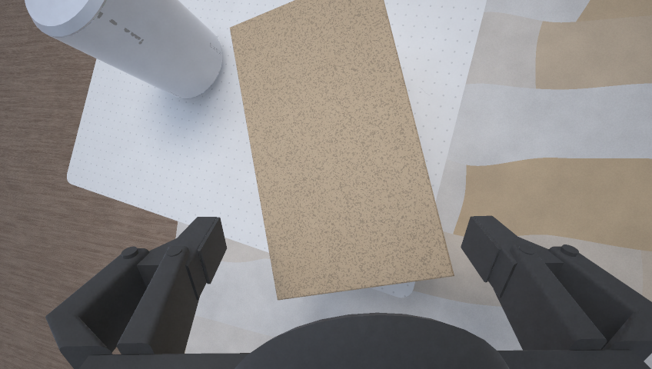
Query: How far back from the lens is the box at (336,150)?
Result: 0.140 m
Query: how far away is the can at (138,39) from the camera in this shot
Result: 0.183 m
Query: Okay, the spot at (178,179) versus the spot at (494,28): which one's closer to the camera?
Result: the spot at (494,28)
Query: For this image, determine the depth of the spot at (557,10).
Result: 0.191 m
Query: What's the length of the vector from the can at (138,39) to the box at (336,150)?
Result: 0.164 m
